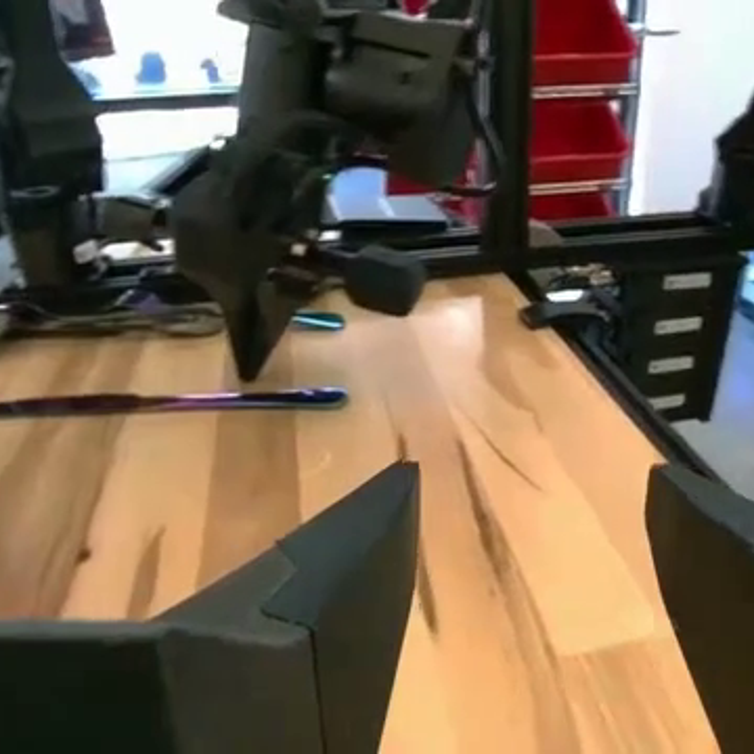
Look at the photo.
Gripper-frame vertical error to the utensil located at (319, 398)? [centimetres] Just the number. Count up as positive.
-9.1
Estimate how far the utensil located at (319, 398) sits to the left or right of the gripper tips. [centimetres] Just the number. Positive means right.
-9.4
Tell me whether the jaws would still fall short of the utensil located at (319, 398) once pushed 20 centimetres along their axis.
yes
